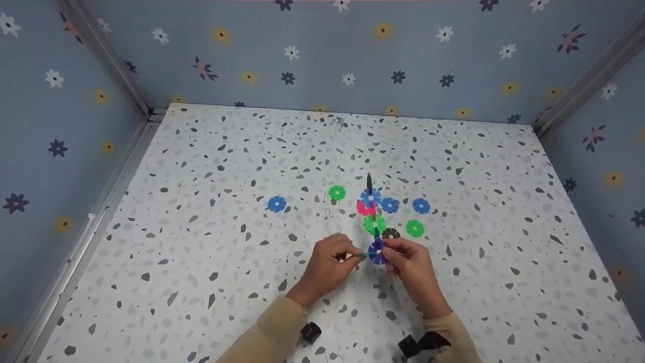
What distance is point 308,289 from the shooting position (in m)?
0.442

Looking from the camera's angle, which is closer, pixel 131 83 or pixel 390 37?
pixel 390 37

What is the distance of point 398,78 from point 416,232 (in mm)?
408

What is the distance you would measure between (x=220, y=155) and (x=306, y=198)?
26.1 centimetres

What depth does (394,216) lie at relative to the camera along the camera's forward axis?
62.5cm

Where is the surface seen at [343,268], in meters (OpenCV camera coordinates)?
(0.024, 0.143, 0.454)

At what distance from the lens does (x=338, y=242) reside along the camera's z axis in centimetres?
45.8

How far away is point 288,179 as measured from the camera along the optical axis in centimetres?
66.4

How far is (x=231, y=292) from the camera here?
0.518 metres

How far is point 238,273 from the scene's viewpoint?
0.538 meters

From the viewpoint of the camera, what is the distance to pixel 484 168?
71.8 centimetres

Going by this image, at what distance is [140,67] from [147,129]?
0.539 feet

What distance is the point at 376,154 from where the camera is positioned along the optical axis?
2.374ft

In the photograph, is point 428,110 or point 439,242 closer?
point 439,242

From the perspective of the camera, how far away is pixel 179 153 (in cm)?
69.2

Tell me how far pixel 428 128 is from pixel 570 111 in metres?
0.372

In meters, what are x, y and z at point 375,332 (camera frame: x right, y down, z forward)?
(0.084, 0.275, 0.492)

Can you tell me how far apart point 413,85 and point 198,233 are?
65.6cm

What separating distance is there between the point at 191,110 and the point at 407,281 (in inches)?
28.88

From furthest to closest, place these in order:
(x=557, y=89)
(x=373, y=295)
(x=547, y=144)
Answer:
(x=547, y=144) > (x=557, y=89) > (x=373, y=295)

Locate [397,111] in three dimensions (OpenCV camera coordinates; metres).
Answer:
(0.204, -0.221, 0.799)

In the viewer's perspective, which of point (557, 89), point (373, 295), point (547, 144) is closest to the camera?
point (373, 295)

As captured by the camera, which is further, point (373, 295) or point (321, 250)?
point (373, 295)
